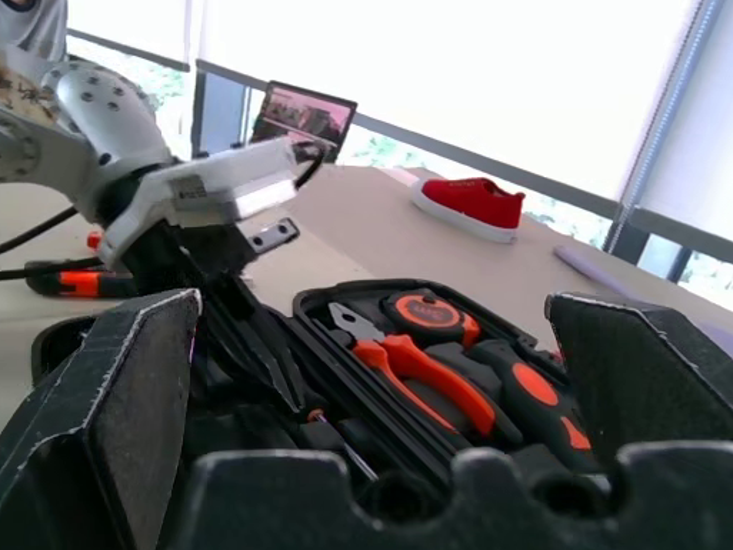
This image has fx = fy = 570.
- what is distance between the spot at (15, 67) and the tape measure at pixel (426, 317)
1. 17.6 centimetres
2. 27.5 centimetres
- 2
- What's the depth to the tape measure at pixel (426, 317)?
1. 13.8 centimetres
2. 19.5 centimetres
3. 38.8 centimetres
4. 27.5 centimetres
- 3
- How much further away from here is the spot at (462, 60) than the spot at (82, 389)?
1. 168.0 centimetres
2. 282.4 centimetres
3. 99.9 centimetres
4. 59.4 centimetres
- 3
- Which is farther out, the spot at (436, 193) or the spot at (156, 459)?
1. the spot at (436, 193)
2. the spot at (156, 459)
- 1
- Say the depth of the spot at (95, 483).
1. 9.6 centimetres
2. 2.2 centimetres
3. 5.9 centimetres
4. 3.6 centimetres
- 3
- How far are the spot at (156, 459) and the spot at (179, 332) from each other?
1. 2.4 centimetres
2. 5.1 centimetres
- 1
